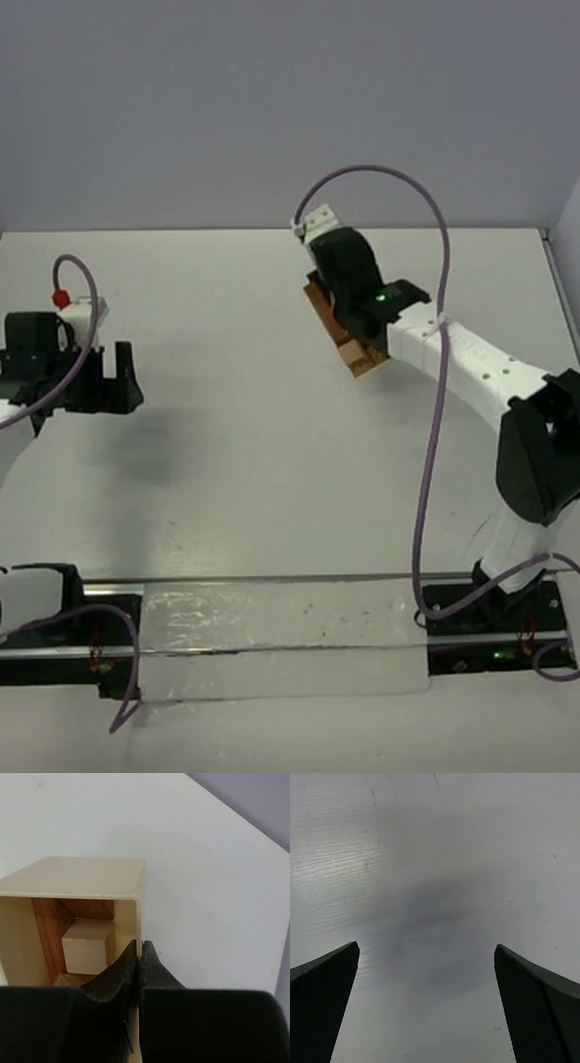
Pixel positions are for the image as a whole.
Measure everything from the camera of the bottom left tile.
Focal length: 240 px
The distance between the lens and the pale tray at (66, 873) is 14.4 cm.
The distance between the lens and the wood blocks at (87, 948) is 18.3 cm.
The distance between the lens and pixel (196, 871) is 39.5 cm.
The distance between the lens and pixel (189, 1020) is 3.1 cm.
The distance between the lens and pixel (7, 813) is 27.3 cm.
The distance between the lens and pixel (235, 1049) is 2.9 cm.
